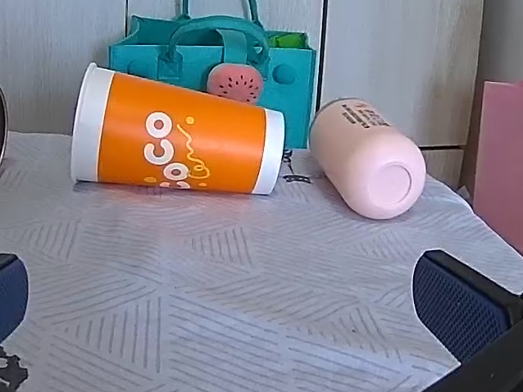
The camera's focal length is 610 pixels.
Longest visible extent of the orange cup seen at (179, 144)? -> about 13.5 cm
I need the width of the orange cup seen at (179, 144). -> about 6.6 cm
